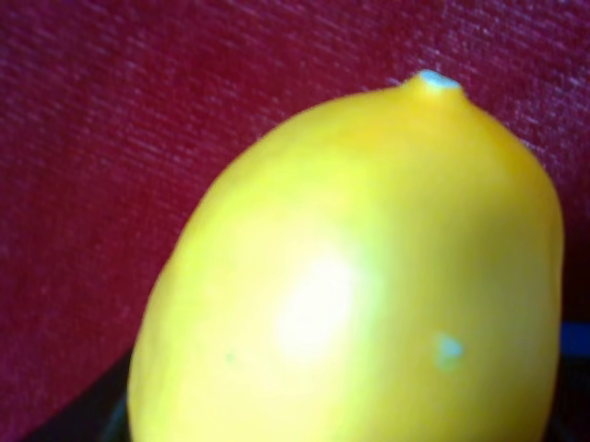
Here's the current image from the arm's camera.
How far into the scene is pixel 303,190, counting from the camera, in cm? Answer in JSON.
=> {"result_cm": 6.6}
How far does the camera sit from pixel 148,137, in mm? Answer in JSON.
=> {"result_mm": 120}
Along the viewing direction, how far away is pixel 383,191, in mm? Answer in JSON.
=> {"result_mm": 65}
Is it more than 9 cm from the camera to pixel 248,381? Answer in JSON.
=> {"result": false}
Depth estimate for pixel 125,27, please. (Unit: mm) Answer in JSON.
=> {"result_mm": 112}
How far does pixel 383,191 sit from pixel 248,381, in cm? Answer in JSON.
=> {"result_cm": 2.6}
